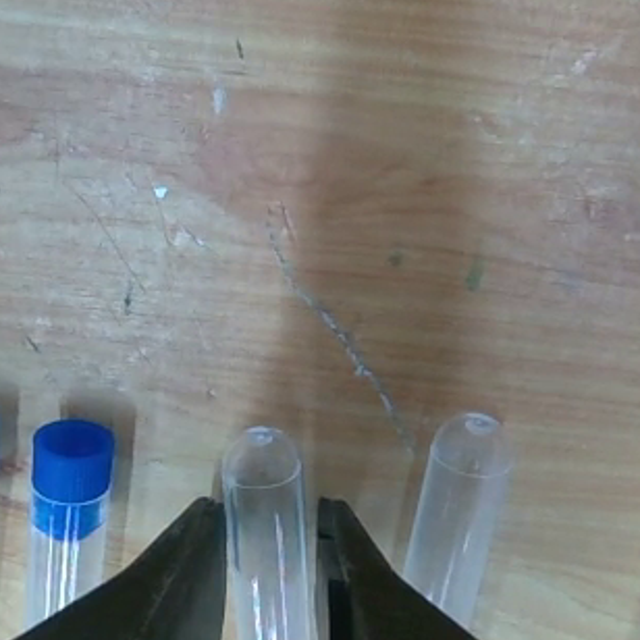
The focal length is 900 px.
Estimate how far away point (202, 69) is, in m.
0.119
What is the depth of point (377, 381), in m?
0.138
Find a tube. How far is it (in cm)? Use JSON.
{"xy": [71, 441], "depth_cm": 14.2}
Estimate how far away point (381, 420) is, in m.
0.141
